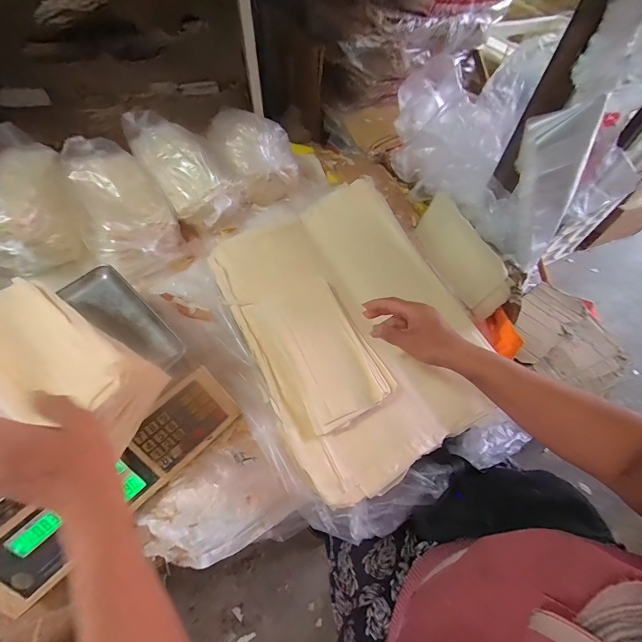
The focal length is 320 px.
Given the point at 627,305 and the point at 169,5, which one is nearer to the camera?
the point at 169,5

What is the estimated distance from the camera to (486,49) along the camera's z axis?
0.969 metres

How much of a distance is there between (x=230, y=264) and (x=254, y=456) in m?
0.354

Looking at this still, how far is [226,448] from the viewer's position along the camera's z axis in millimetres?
467

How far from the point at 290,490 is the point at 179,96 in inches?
47.87

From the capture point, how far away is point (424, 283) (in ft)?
2.028

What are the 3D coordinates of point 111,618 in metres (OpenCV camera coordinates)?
(-0.148, 0.210, 0.227)

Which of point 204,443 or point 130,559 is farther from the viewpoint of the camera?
point 204,443

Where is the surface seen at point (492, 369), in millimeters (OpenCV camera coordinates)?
(190, 54, 357)

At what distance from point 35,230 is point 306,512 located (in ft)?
2.221

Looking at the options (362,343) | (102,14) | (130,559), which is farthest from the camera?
(102,14)

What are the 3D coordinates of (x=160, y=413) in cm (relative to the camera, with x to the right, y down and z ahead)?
(-21.8, 12.5, 43.9)

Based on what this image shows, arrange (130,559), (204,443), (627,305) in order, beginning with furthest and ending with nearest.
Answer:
(627,305)
(204,443)
(130,559)

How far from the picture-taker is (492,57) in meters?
0.987

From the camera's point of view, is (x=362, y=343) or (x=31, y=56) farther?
(x=31, y=56)

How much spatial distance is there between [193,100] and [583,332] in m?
1.441

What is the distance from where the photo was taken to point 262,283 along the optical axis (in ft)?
1.947

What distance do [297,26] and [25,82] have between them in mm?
842

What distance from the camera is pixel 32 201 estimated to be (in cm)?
60.8

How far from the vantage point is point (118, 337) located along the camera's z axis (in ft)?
1.482

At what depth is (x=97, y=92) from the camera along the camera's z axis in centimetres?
106.1

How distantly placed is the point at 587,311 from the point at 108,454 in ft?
4.266

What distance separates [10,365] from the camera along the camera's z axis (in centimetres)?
34.8
